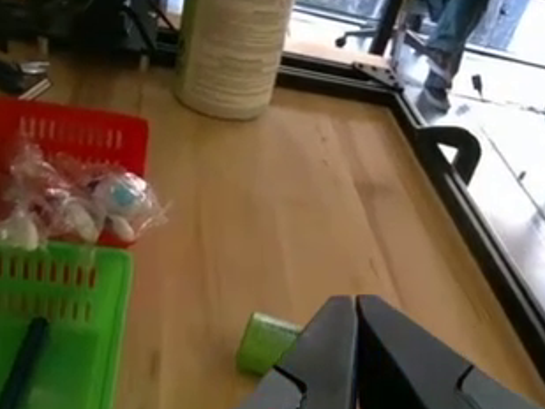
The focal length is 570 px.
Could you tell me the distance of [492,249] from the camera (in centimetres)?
49.7

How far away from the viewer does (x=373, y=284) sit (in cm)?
44.3

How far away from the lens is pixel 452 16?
112.19 inches

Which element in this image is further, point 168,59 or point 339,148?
point 168,59

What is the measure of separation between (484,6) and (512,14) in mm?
888

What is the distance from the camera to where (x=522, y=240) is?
7.214 feet

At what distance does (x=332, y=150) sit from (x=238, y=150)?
0.11 metres

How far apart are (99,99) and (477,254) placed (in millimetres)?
391

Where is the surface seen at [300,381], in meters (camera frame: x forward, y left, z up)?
(0.069, -0.004, -0.022)

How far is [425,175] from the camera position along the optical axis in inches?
24.11

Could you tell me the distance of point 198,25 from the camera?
56.2 centimetres

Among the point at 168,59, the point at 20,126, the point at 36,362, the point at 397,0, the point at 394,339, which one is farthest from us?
the point at 397,0

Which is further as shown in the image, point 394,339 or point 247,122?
point 247,122

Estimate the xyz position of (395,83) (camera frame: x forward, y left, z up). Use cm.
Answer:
(75.6, -16.6, 16.1)

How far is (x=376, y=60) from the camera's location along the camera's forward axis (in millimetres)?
825

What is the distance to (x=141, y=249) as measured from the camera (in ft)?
1.37

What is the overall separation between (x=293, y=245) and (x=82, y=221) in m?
0.19

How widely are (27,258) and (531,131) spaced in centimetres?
333.9

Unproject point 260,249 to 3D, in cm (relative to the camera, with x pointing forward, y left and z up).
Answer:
(44.8, 0.9, -3.5)

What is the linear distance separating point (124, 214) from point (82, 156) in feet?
0.52

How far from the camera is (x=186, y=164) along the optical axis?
1.696 feet

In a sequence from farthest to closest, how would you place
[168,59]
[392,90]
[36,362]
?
[392,90], [168,59], [36,362]

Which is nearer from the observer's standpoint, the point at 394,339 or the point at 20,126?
the point at 394,339
